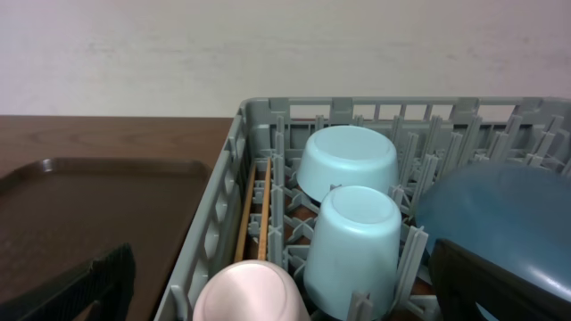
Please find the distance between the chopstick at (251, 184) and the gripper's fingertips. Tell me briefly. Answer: I'd put it at 281 mm.
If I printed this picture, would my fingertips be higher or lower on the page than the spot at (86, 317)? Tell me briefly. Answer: In the picture, the fingertips appear higher than the spot at (86, 317).
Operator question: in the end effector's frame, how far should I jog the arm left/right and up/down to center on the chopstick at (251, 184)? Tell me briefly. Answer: You'd move 43 mm left and 113 mm down.
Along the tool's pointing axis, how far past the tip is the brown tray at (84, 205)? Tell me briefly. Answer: Estimated 237 mm.
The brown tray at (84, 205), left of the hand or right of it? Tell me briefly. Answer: left
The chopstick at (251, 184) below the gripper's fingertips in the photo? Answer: No.
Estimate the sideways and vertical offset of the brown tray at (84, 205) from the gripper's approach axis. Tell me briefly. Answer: Move 257 mm left and 137 mm down.
